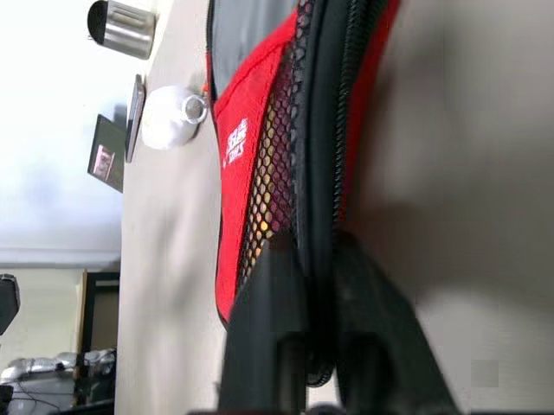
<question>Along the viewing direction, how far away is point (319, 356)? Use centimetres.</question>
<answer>7.2 centimetres.</answer>
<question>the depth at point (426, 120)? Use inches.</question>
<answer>4.0 inches.</answer>
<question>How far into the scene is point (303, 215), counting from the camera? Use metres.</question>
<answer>0.072 metres.</answer>
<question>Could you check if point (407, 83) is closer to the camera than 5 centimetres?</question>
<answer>No.</answer>
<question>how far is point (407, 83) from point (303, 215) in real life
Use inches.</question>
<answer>2.6 inches.</answer>
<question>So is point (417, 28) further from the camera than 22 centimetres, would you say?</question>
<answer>No.</answer>
